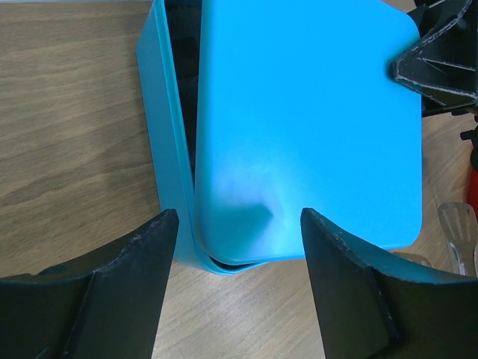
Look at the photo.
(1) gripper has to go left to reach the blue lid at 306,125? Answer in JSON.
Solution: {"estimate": false}
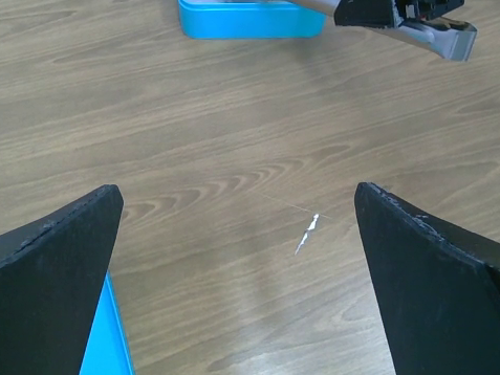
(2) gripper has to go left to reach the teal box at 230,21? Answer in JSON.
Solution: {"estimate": true}
